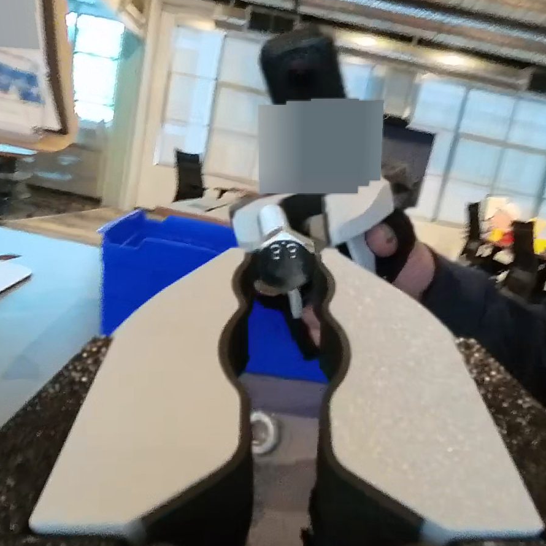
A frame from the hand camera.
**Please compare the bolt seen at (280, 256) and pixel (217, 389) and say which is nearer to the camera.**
pixel (217, 389)

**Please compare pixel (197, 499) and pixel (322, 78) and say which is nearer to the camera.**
pixel (197, 499)

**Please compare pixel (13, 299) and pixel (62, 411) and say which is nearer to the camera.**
pixel (62, 411)

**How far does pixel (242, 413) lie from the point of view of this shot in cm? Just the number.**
7.7

